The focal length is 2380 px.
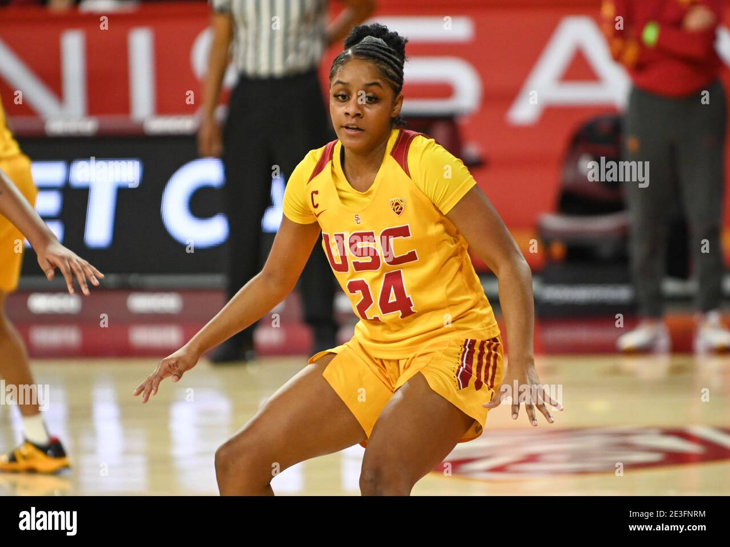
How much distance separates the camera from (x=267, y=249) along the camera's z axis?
15859mm

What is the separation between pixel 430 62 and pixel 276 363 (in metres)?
5.44

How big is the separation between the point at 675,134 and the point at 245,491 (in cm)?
805

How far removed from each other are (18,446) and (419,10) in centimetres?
946

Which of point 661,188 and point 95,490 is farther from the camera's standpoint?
point 661,188

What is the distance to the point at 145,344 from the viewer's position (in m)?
15.3

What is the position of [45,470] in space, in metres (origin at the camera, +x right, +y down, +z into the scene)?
(-1.21, 0.75, 9.05)

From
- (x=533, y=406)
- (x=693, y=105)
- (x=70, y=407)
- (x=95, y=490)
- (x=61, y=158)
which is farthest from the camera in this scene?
(x=61, y=158)

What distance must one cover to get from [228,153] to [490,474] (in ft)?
17.0

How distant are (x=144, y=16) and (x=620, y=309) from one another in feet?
15.7

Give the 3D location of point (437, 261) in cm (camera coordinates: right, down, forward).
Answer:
(20, -3, 668)

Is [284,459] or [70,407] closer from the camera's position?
[284,459]

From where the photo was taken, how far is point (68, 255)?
21.4ft

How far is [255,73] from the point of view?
527 inches

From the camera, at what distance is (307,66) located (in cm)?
1344

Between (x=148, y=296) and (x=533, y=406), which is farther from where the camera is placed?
(x=148, y=296)

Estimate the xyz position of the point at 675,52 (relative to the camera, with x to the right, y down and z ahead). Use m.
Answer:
(1.79, -1.27, 13.77)

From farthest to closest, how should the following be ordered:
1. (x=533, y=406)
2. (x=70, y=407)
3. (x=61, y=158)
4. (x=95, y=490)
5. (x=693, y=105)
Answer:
1. (x=61, y=158)
2. (x=693, y=105)
3. (x=70, y=407)
4. (x=95, y=490)
5. (x=533, y=406)

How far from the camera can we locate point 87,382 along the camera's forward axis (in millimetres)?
13006

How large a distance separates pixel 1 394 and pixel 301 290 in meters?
1.83

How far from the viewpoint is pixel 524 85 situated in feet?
61.2

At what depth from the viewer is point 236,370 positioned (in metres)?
13.5

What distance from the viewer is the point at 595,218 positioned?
1697cm
